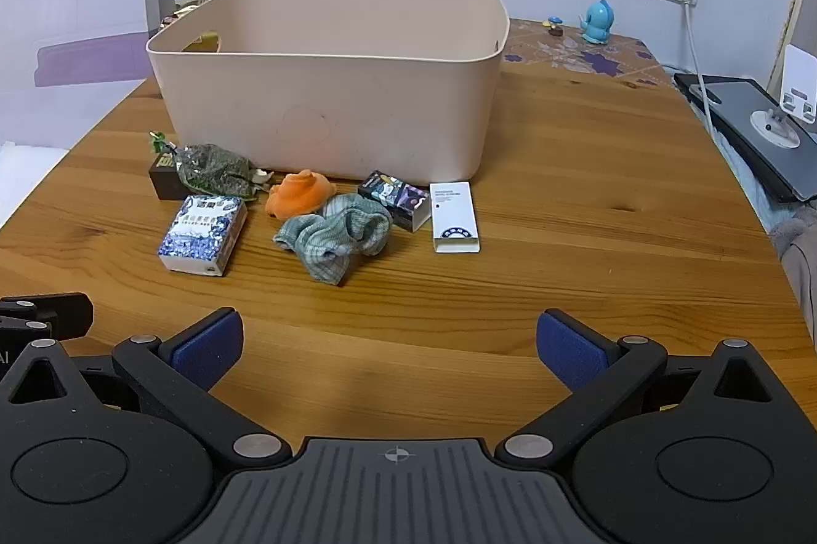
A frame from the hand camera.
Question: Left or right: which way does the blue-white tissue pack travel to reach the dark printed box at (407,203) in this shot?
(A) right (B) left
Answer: (A) right

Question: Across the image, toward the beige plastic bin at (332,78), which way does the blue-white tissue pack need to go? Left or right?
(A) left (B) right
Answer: (B) right

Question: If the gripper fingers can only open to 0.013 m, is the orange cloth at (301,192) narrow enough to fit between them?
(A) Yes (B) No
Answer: (B) No

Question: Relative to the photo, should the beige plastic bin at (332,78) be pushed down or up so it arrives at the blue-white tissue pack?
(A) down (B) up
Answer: (A) down

